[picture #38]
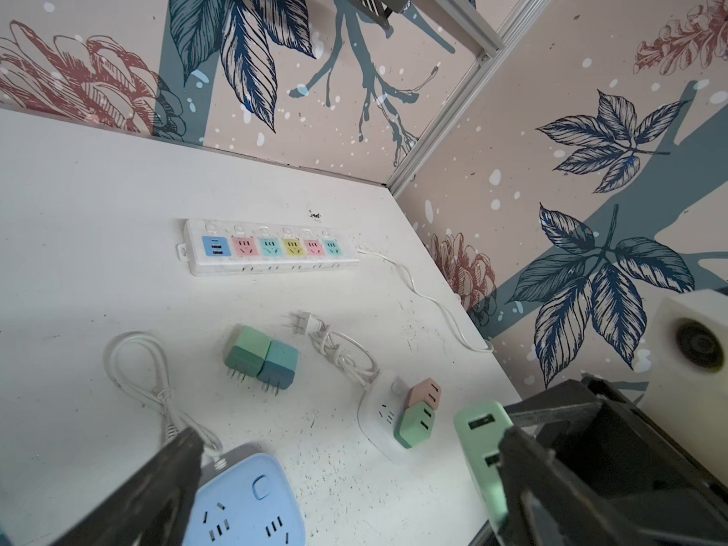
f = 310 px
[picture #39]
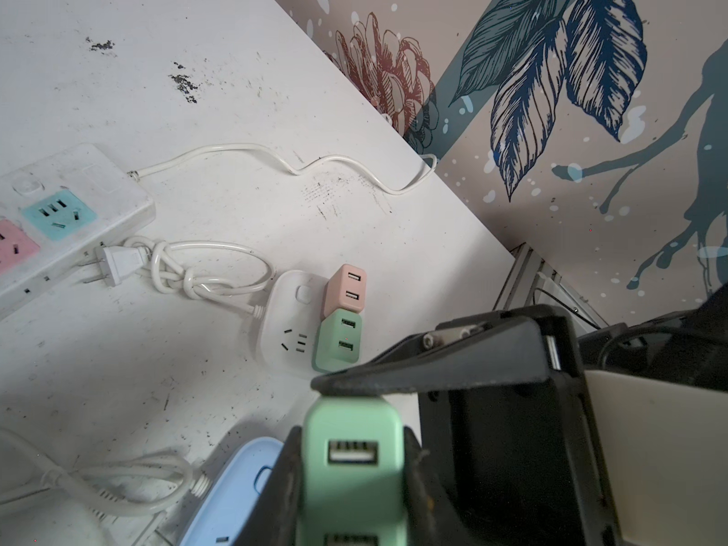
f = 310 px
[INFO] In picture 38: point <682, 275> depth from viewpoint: 21.2 in
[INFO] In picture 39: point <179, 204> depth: 12.1 in
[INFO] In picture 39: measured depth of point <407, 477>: 3.0 in
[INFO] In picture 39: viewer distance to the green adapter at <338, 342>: 9.6 in
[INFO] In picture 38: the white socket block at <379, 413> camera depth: 16.6 in
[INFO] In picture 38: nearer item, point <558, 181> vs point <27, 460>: point <27, 460>
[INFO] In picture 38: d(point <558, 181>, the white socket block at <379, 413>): 22.7 in
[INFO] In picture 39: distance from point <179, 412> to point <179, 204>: 7.4 in
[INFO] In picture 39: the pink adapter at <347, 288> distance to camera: 10.5 in
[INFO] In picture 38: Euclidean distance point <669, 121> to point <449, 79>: 17.4 in
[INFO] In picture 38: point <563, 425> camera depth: 7.3 in
